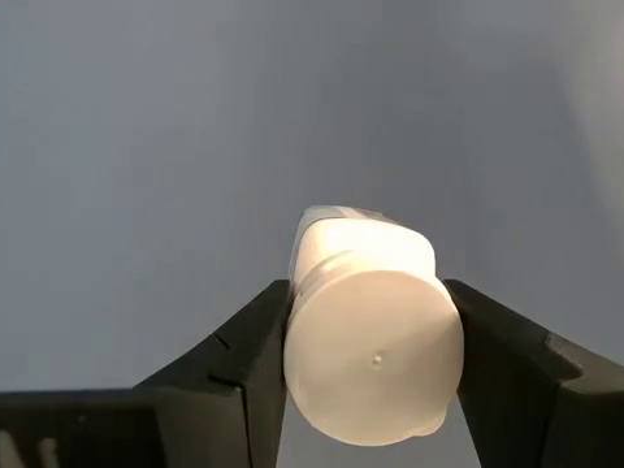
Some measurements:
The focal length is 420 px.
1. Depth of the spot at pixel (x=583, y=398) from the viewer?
The spot at pixel (x=583, y=398) sits 0.054 metres from the camera.
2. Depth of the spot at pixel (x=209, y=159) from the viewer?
The spot at pixel (x=209, y=159) sits 0.240 metres from the camera.
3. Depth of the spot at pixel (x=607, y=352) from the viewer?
The spot at pixel (x=607, y=352) sits 0.223 metres from the camera.
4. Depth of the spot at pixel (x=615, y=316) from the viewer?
The spot at pixel (x=615, y=316) sits 0.229 metres from the camera.
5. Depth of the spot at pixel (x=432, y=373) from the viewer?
The spot at pixel (x=432, y=373) sits 0.087 metres from the camera.
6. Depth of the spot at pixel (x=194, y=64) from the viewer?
The spot at pixel (x=194, y=64) sits 0.256 metres from the camera.
